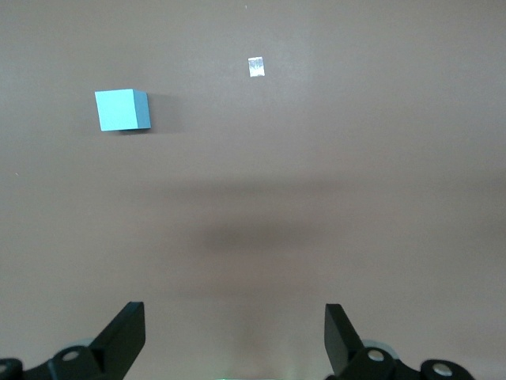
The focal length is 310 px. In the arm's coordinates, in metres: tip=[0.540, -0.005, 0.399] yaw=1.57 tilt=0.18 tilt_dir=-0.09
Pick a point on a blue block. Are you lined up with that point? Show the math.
Blue block: pixel (123, 110)
Going straight down, the gripper lands at: (252, 170)
Error right in the image: about -0.196 m
Error up in the image: about 0.107 m
Image right, in the arm's axes = (cos(yaw), sin(yaw)) = (cos(1.57), sin(1.57)) = (0.001, 1.000)
Image up, in the arm's axes = (-sin(yaw), cos(yaw)) = (-1.000, 0.001)
Move = error right * image right + error up * image up = -0.196 * (0.001, 1.000) + 0.107 * (-1.000, 0.001) = (-0.107, -0.196) m
Goal = tip + move = (0.540, -0.005) + (-0.107, -0.196) = (0.433, -0.201) m
Length of the move = sqrt((-0.107)^2 + (-0.196)^2) = 0.223 m
Lined up (within 0.02 m)? 0.223 >= 0.02, so no
